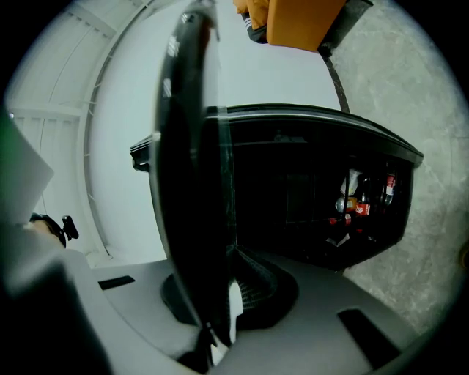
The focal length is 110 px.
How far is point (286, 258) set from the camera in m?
0.310

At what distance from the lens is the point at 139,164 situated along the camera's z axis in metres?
0.223

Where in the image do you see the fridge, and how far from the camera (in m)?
(309, 191), 0.474 m

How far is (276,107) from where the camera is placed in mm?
391

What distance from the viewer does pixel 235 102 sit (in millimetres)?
423

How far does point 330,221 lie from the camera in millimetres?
388

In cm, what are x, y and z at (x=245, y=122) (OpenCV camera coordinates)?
(1.7, -10.8, 16.1)

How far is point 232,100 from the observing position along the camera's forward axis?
0.424m

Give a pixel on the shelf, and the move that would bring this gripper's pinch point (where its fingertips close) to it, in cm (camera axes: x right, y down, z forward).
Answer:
[293, 176], offset (27.5, -11.2, 36.9)

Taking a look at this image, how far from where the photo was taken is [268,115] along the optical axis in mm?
157

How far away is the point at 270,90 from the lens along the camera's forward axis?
39.7 centimetres
